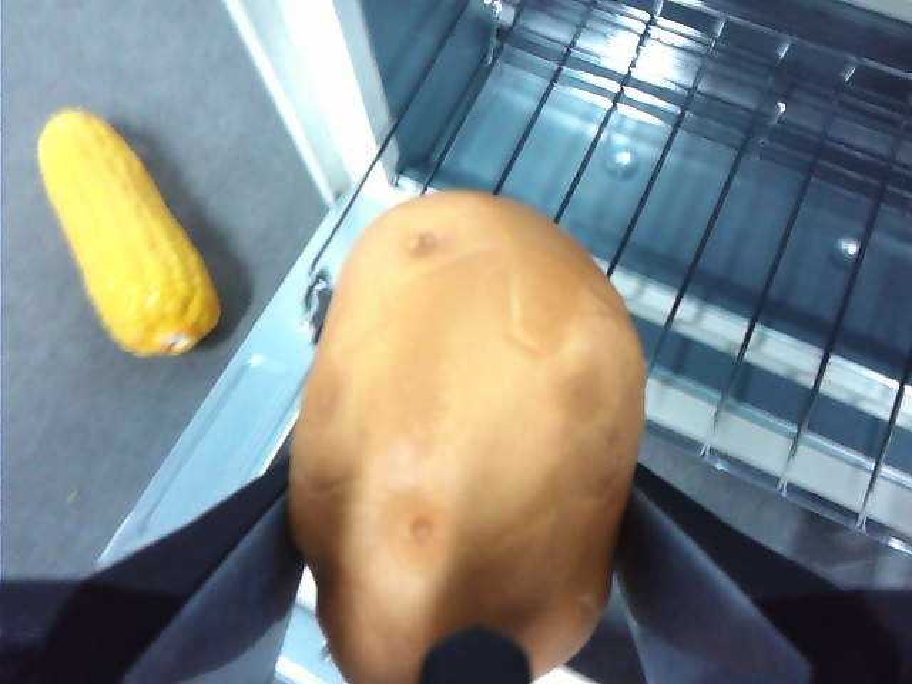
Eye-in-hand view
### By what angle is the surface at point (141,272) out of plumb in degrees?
85 degrees

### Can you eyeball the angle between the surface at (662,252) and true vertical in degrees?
85 degrees

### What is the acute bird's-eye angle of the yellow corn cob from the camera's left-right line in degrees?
60 degrees

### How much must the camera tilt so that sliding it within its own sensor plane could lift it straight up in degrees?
72 degrees

